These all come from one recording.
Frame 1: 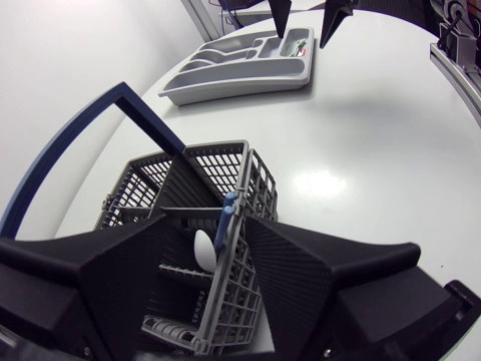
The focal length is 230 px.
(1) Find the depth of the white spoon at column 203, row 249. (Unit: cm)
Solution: ~12.8 cm
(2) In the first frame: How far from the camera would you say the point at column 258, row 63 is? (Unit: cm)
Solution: ~43.9 cm
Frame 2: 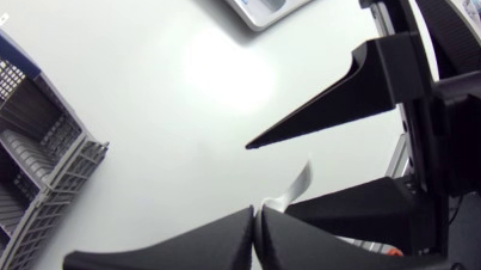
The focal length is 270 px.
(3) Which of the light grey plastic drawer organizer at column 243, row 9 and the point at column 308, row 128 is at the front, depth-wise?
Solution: the point at column 308, row 128
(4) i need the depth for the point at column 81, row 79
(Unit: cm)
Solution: ~28.0 cm
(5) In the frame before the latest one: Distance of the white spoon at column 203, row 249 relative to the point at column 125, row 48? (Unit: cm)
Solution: ~85.6 cm
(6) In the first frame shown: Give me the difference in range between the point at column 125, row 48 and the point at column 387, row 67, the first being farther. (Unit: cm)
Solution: ~32.8 cm
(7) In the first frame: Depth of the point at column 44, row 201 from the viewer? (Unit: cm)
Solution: ~42.0 cm
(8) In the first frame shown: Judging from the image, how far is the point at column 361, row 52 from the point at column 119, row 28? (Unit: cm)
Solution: ~81.6 cm
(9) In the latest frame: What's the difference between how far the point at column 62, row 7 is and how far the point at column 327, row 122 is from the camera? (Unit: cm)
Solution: ~16.5 cm
